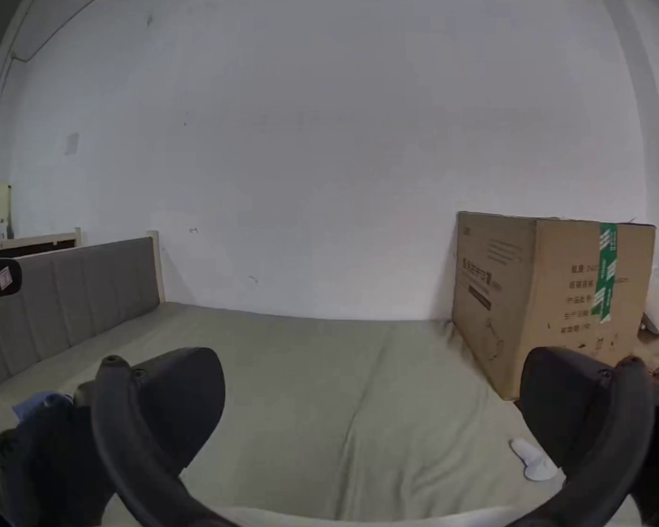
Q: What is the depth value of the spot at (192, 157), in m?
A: 1.177 meters
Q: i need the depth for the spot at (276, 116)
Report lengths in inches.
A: 42.2 inches
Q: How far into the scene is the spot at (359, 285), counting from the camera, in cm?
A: 116.9 centimeters
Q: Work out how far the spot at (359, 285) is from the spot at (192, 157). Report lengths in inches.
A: 40.7 inches
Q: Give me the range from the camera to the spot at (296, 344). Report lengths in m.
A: 0.976 meters
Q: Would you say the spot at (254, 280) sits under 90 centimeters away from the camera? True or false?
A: false
